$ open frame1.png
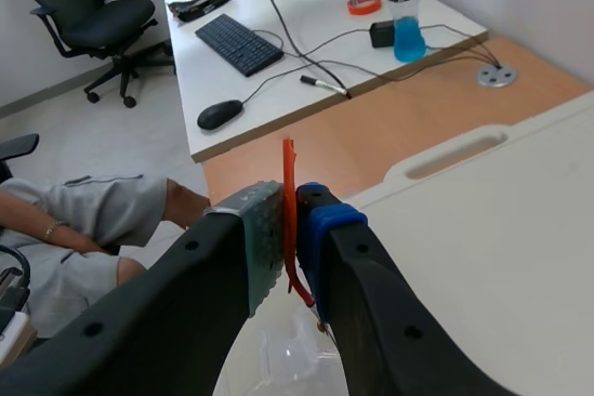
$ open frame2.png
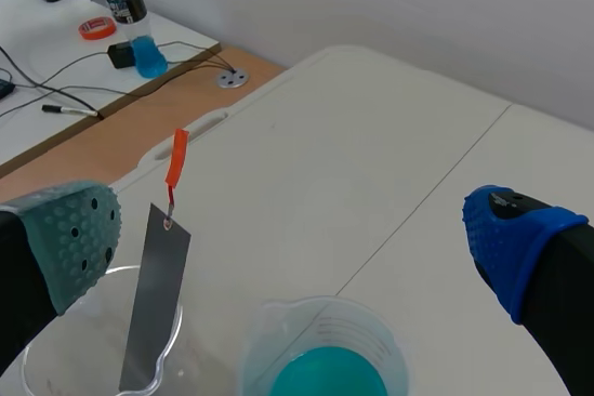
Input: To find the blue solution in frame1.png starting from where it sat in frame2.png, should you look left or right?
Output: right
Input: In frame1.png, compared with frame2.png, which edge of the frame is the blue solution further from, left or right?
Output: left
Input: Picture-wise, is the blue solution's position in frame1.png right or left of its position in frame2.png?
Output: right
